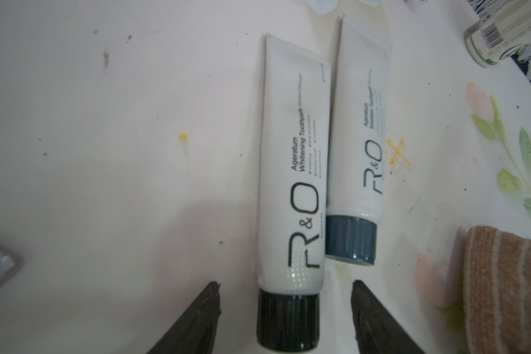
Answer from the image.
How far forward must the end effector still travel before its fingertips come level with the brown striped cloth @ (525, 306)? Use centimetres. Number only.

1.4

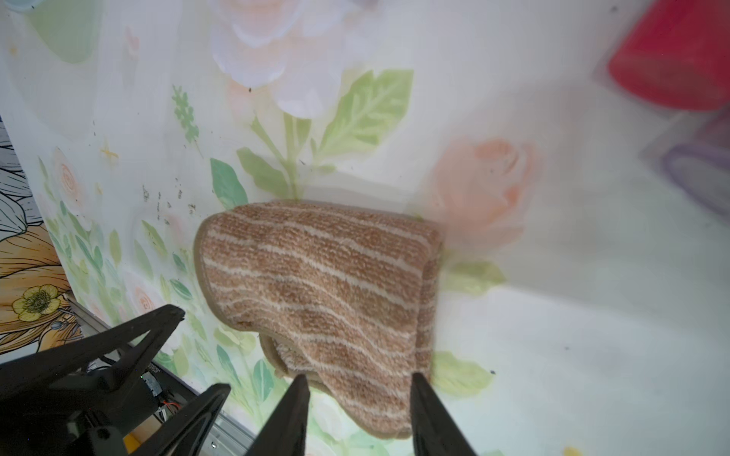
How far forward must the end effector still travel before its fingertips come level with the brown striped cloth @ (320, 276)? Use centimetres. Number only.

3.2

